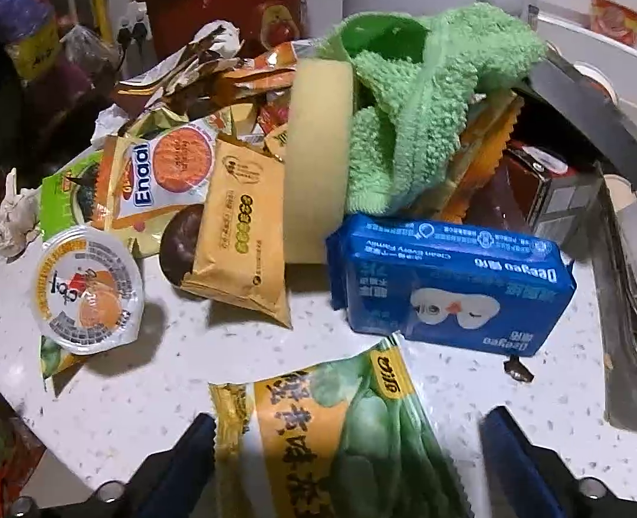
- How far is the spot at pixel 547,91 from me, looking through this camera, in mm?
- 123 mm
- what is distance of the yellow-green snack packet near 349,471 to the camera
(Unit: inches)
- 3.3 in
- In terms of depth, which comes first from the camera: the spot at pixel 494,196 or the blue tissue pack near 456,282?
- the blue tissue pack near 456,282
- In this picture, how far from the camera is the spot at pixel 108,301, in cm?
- 12.2 cm
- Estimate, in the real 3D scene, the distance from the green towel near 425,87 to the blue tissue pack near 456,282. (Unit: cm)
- 6.4 cm
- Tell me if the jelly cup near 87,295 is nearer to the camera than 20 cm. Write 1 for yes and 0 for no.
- 1
